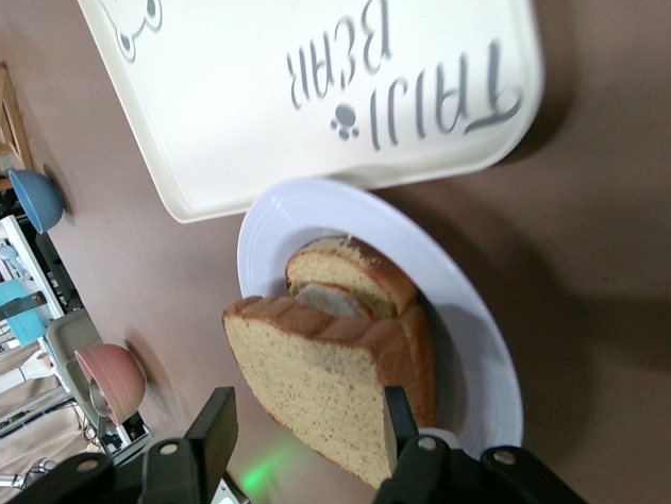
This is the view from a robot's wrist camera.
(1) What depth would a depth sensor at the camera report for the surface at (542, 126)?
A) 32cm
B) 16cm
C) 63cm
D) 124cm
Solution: B
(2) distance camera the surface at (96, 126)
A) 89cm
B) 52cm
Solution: B
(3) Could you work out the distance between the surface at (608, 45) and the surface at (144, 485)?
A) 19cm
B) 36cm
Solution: A
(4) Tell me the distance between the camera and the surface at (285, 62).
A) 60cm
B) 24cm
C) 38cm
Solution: B
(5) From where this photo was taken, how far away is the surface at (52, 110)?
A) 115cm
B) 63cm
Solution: B
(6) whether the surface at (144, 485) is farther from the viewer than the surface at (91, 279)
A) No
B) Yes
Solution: A
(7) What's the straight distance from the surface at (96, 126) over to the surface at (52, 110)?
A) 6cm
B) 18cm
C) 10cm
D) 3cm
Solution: B
